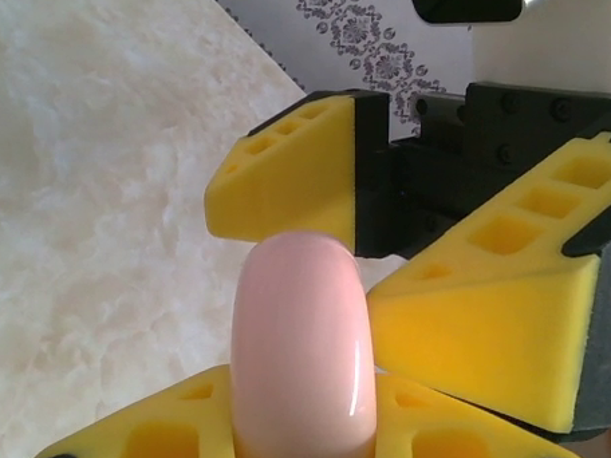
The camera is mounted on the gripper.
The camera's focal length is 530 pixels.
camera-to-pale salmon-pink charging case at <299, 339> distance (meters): 0.068
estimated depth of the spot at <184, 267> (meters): 0.358
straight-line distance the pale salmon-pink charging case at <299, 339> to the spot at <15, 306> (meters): 0.250
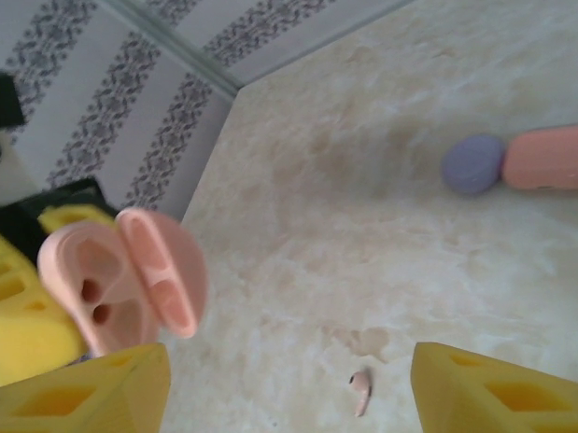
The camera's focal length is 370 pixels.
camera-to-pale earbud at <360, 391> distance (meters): 0.291
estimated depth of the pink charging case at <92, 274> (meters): 0.114
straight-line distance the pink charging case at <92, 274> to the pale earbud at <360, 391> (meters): 0.245
